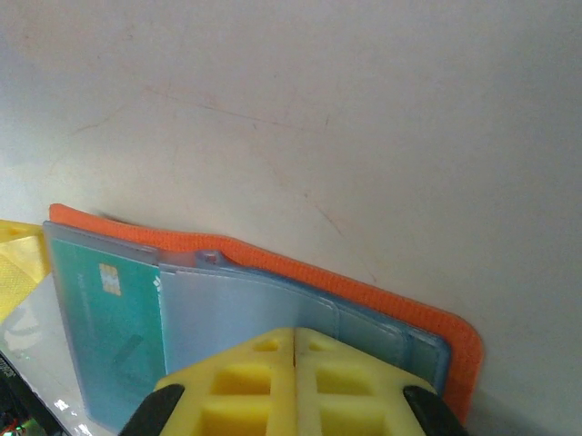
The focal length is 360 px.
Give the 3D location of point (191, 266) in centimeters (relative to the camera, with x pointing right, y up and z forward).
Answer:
(-2.9, -1.4, 10.5)

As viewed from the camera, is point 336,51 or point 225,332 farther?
point 225,332

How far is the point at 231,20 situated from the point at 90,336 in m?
0.128

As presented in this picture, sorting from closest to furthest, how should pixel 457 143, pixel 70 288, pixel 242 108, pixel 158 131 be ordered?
1. pixel 457 143
2. pixel 242 108
3. pixel 158 131
4. pixel 70 288

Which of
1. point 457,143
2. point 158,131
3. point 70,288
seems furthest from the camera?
point 70,288

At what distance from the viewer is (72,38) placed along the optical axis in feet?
0.410

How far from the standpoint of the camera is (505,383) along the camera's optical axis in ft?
0.234

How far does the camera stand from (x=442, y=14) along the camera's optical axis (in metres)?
0.060

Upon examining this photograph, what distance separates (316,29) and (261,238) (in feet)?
0.174

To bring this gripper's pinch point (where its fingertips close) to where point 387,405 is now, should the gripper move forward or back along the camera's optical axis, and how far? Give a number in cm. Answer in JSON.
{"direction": "back", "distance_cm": 3.5}

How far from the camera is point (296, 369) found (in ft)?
0.230

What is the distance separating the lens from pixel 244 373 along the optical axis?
0.073 meters

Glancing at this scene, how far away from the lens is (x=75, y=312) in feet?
0.462

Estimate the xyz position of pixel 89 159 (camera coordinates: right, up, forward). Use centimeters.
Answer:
(-7.9, 2.3, 14.1)

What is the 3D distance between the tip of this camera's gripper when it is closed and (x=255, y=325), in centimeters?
1.3

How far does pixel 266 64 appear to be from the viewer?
8.3 centimetres

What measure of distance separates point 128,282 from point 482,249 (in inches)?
4.09

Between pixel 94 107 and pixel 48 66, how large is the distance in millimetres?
33

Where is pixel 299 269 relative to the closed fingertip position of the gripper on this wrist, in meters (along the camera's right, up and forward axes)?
(0.001, 0.020, -0.001)

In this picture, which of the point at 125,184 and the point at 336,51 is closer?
the point at 336,51

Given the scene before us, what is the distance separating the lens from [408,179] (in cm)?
7.1

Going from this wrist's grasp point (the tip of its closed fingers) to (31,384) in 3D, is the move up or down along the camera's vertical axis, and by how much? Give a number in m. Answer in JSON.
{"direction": "down", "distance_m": 0.111}

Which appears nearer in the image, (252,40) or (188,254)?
(252,40)

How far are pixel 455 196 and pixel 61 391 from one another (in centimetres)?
30.6

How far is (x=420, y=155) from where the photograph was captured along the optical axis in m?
0.069

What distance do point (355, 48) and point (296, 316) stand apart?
0.064m

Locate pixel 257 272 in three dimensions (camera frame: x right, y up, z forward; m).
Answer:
(-0.009, -0.015, 0.098)
